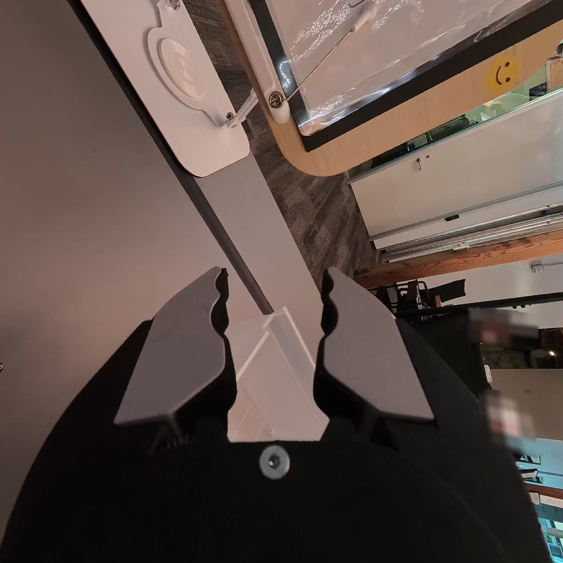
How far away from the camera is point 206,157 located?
1.067ft

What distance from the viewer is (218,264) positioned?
315 mm

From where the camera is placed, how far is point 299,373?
26.9 centimetres

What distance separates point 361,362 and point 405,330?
0.078 ft

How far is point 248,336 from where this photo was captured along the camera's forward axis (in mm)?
216

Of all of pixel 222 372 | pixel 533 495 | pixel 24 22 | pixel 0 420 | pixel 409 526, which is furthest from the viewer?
pixel 533 495

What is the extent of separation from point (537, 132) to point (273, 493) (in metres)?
4.23

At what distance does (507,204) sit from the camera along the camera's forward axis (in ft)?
10.55

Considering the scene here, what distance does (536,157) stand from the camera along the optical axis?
2942 millimetres

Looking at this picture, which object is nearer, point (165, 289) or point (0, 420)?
point (0, 420)

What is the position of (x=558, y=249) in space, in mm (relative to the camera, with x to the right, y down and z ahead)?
(2305, -269, 2176)

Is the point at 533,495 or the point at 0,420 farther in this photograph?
the point at 533,495

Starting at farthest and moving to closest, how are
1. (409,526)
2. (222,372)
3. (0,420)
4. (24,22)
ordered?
(24,22) > (0,420) > (222,372) > (409,526)

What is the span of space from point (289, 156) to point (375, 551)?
25.9 centimetres

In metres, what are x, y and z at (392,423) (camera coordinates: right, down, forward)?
(0.026, 0.034, 0.061)

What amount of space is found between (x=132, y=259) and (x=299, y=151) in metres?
0.18

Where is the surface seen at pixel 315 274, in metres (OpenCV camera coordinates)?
(0.283, -0.055, 2.202)

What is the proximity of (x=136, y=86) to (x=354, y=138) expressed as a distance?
0.731 feet

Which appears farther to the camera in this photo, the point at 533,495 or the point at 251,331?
the point at 533,495

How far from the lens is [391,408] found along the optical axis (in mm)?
64

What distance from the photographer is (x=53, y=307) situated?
0.18 metres

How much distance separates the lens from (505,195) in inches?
127.79

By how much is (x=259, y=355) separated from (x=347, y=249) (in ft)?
9.77
